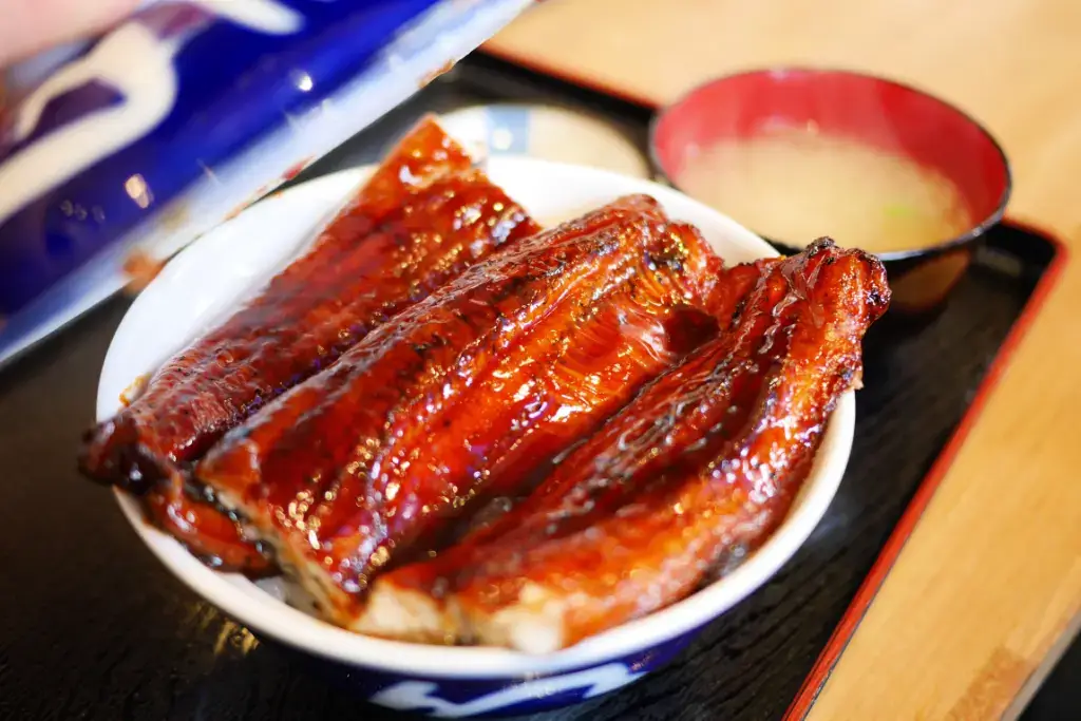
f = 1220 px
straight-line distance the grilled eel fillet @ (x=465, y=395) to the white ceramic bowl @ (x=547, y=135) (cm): 20
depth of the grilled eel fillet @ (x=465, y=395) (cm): 25
